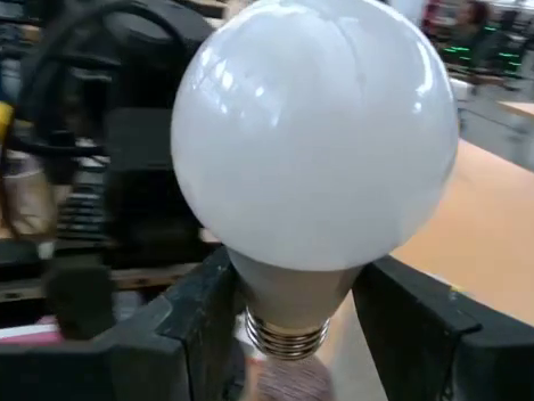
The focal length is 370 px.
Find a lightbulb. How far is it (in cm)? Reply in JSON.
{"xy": [314, 137], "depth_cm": 6.0}
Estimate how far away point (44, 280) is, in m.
0.16
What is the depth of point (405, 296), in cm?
7.3
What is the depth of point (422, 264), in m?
0.56
